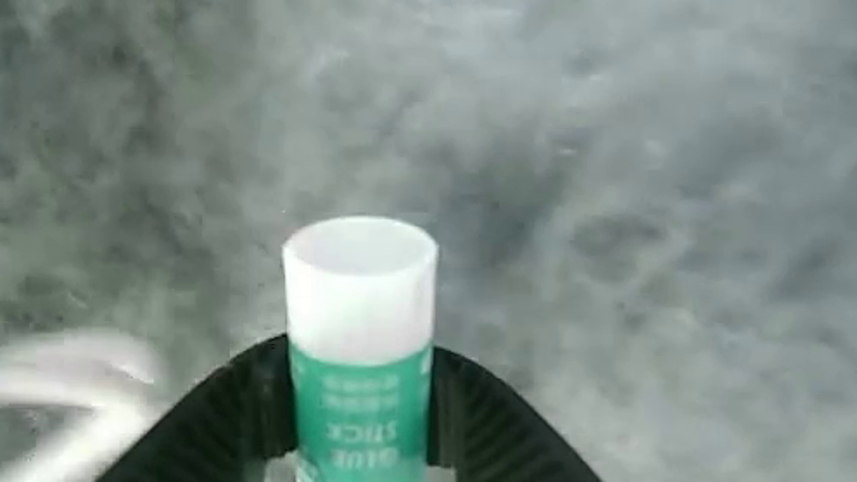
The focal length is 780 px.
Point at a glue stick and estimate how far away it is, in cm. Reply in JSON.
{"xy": [358, 273], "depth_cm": 10.8}
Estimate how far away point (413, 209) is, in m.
0.135
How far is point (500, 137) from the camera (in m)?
0.129
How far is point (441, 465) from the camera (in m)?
0.122
